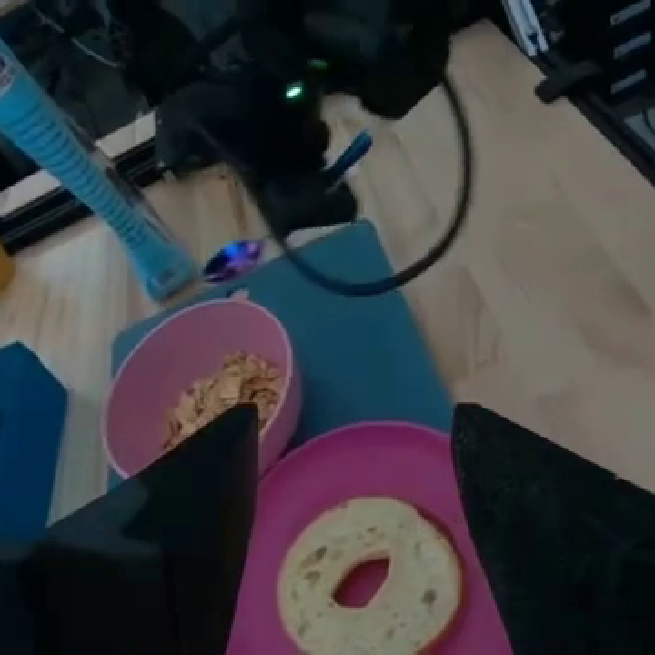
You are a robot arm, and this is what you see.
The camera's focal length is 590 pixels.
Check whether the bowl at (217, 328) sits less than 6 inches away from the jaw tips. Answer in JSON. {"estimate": false}
